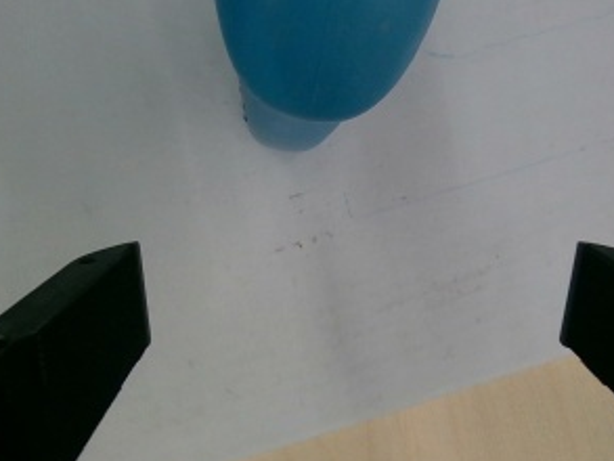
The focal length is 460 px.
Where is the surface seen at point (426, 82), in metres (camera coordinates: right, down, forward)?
(0.067, -0.083, 0.254)

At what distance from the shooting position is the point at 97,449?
26.3 cm

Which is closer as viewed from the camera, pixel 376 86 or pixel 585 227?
pixel 376 86

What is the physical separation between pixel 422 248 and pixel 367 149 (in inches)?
2.56

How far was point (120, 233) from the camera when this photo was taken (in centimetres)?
25.0

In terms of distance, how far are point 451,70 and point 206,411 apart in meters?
0.240

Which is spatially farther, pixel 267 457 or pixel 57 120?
pixel 267 457

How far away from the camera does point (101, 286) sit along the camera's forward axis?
0.080 meters

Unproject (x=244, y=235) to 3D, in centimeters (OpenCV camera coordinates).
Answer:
(-3.5, 0.3, 25.5)

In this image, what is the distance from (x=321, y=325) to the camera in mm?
264

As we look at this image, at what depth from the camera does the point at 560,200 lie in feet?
0.872

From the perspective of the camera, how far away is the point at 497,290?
10.61 inches

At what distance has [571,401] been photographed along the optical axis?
28.1 cm

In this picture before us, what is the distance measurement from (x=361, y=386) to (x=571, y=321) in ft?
0.625

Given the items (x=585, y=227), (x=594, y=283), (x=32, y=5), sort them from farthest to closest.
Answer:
(x=585, y=227) > (x=32, y=5) > (x=594, y=283)

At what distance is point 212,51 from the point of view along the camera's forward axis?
24.3cm

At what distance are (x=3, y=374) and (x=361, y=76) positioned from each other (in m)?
0.081

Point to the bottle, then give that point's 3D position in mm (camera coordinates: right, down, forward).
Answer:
(325, 51), at (4, -36, 91)
